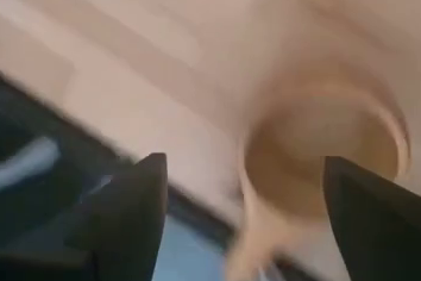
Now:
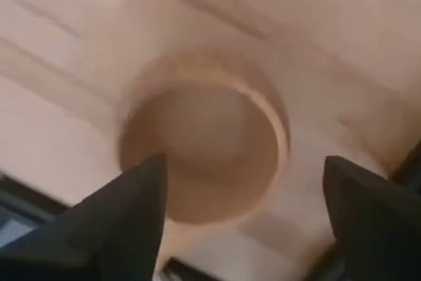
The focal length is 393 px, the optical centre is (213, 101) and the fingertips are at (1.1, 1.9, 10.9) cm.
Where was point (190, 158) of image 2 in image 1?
[307, 165]
